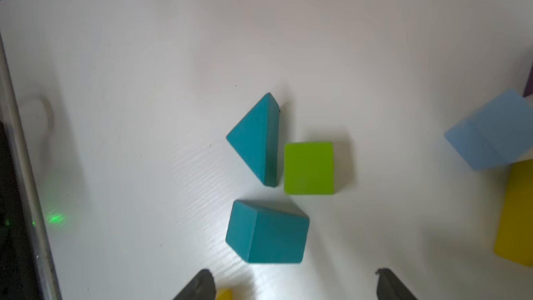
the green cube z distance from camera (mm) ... 136
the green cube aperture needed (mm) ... 29
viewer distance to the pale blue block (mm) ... 127
